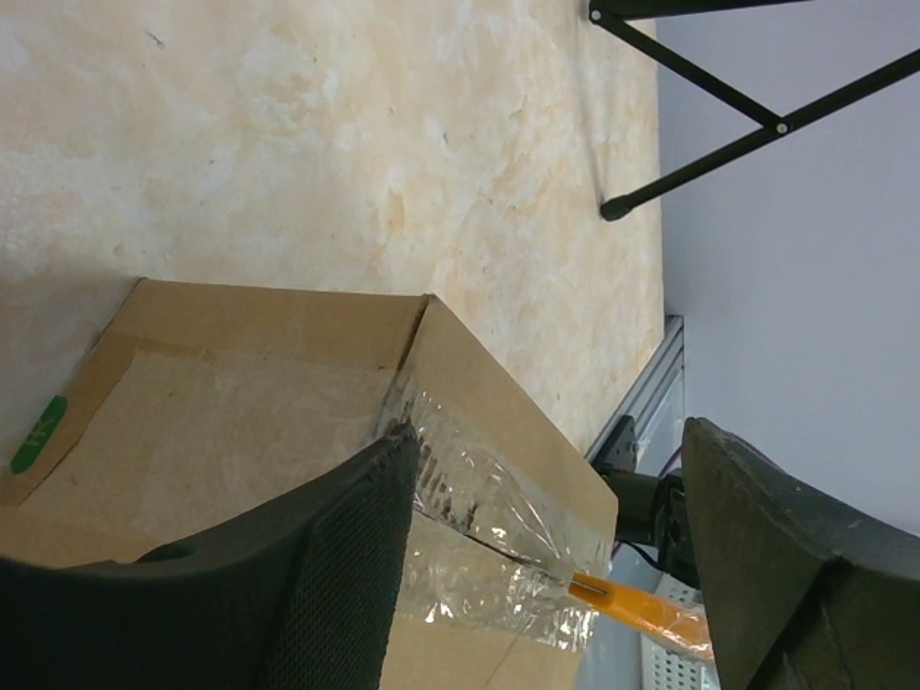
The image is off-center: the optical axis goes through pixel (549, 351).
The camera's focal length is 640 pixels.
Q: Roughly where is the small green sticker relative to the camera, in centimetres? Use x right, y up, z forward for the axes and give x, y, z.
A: (-14.6, -2.1, 18.2)
